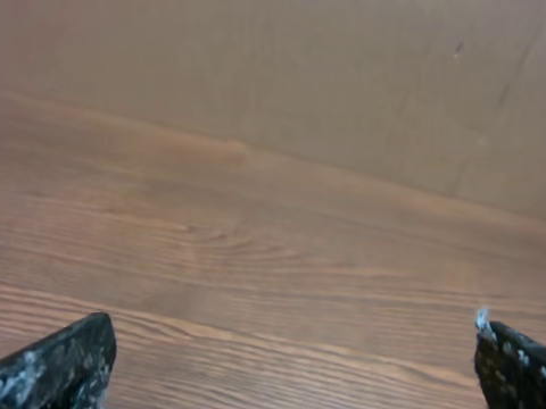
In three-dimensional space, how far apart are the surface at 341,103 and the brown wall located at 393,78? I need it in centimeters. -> 8.5
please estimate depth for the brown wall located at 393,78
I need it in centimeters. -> 54.8
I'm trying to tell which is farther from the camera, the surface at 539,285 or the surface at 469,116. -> surface at 469,116
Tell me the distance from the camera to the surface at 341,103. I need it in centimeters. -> 57.4
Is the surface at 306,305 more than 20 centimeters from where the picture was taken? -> yes
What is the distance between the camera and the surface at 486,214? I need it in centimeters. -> 59.5
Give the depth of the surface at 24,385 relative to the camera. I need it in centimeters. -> 6.8
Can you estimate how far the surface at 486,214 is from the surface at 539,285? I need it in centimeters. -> 17.6
